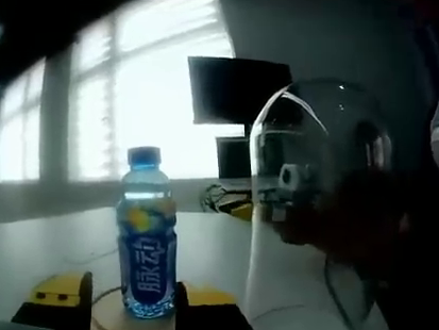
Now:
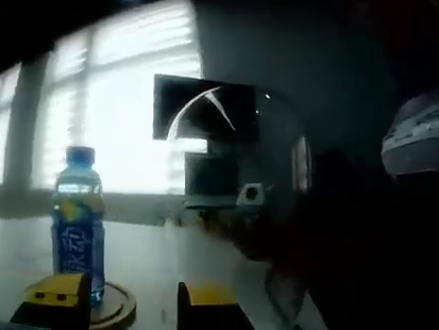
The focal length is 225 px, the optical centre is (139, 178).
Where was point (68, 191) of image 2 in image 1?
[136, 198]
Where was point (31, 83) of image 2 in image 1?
[57, 77]
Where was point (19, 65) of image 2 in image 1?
[43, 60]
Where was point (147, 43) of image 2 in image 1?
[172, 25]
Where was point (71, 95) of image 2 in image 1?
[100, 85]
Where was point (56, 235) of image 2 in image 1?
[126, 247]
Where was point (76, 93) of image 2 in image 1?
[105, 82]
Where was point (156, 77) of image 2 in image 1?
[190, 59]
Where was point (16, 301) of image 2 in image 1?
hidden
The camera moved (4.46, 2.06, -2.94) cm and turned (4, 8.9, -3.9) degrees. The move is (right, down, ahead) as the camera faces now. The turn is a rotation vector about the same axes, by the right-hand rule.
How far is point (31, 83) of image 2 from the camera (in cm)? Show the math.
Same point in image 1: (57, 77)
Lens distortion: too large to triangulate
Depth ~ 244.6 cm
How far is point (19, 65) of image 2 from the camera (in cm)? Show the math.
Same point in image 1: (43, 60)
Lens distortion: too large to triangulate
Depth ~ 266.6 cm
